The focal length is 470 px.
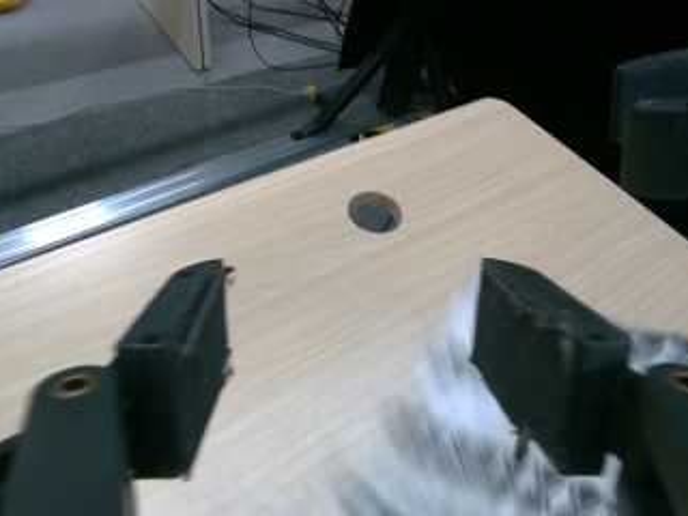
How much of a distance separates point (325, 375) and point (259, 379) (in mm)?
45

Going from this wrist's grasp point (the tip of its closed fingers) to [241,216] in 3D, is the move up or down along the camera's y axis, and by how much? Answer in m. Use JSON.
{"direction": "up", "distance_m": 0.043}

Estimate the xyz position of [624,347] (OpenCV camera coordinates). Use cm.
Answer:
(4.1, 1.3, 7.0)

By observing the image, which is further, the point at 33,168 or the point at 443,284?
the point at 33,168

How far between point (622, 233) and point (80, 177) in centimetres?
124.0

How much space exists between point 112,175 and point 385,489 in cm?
120.8

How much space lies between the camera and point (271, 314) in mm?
341

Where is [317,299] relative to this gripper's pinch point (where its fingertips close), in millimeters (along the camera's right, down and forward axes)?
(-24, 24, 241)

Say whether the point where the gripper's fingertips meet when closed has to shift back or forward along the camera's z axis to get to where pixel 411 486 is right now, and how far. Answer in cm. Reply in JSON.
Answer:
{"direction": "forward", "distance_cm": 17.2}

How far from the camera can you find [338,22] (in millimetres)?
1833

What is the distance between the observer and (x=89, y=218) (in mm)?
1102

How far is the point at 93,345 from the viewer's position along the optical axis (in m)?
0.30

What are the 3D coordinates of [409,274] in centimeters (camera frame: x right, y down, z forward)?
(5.2, 1.3, 38.3)

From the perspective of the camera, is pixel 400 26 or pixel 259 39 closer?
pixel 400 26

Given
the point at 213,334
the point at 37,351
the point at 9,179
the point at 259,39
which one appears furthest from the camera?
the point at 259,39

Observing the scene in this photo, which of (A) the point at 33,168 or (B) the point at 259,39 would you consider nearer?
(A) the point at 33,168

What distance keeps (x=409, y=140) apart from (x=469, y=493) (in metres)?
0.33

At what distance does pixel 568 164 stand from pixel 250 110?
1173 millimetres

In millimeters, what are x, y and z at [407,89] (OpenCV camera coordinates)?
(194, -524, 1462)

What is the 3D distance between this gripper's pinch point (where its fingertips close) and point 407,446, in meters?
0.22

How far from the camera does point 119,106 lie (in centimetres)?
139.1

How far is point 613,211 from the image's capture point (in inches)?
18.30

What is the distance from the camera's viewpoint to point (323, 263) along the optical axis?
37.6cm

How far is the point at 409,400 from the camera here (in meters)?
0.32

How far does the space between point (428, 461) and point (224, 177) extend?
1101 millimetres

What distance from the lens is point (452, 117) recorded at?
0.52 meters

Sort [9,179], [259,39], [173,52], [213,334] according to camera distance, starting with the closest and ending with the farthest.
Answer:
[213,334] < [9,179] < [173,52] < [259,39]
